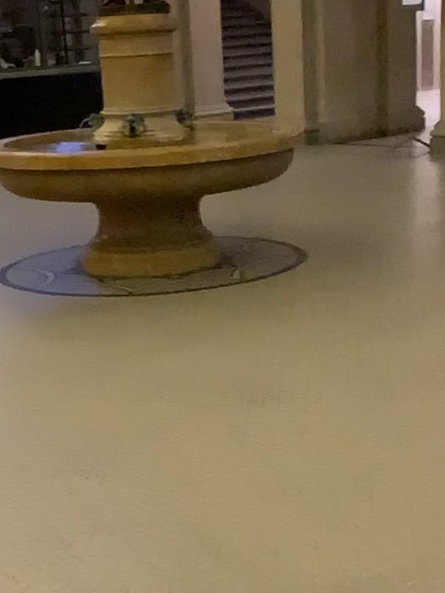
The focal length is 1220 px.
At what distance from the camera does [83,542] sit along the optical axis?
3.49 meters

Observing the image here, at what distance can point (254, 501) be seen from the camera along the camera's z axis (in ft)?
12.2

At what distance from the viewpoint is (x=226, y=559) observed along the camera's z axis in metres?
3.32

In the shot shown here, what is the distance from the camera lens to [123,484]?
3.93 m
